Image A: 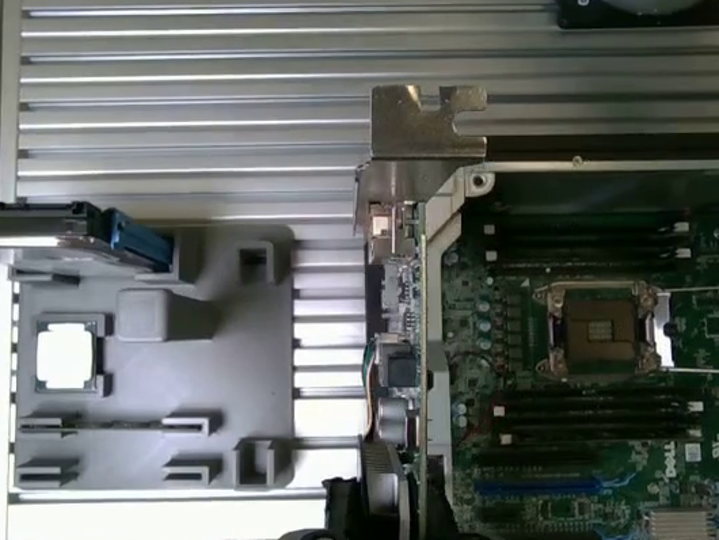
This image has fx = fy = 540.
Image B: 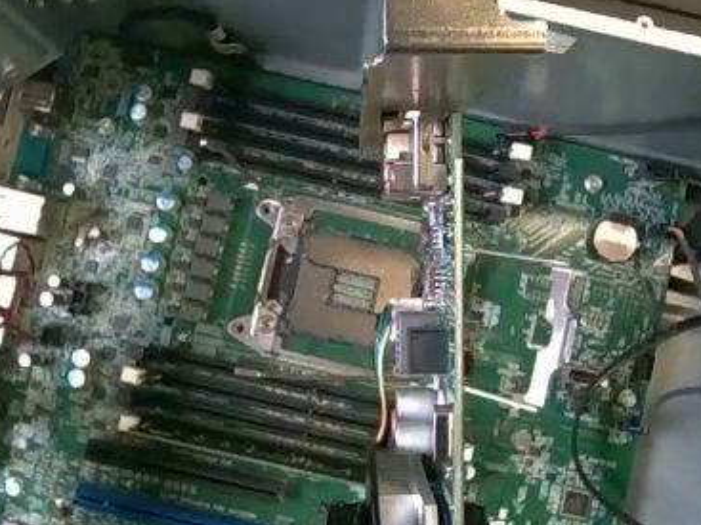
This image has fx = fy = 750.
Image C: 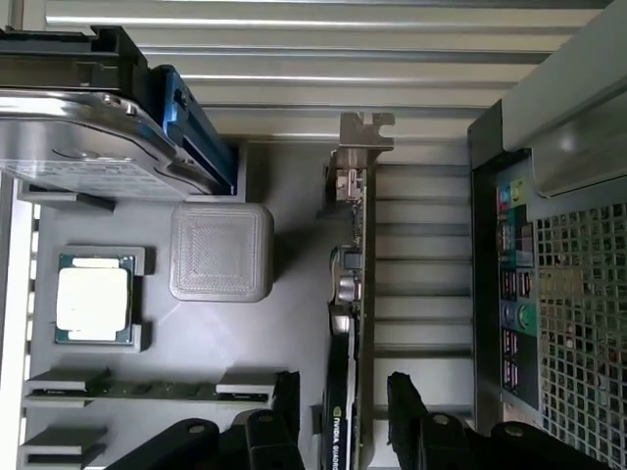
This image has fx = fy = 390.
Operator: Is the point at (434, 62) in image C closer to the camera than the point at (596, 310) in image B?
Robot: yep
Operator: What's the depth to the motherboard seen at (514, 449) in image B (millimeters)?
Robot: 345 millimetres
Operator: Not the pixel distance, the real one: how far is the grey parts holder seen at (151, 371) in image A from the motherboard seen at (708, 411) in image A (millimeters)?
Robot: 436 millimetres
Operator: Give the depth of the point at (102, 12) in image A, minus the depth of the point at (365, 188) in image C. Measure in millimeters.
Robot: 288 millimetres
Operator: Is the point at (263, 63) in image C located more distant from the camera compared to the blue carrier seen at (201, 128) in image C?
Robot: yep
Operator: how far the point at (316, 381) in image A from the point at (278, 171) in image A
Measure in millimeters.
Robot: 175 millimetres
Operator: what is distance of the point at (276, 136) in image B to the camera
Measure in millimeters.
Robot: 349 millimetres
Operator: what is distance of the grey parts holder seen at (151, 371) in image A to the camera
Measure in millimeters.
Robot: 415 millimetres
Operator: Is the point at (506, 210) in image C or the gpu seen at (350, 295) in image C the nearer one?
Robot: the gpu seen at (350, 295) in image C
